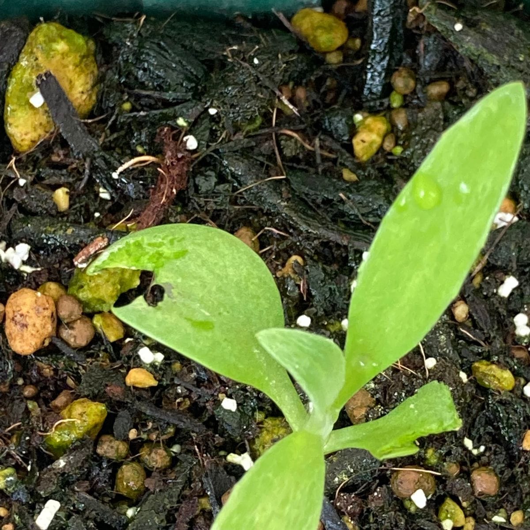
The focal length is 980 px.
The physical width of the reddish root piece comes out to 4 mm.
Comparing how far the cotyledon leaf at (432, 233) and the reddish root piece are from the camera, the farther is the reddish root piece.
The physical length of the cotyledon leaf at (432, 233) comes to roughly 41 mm.
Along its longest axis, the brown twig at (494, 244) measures 13 mm.
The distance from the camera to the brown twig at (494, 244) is 151 mm.
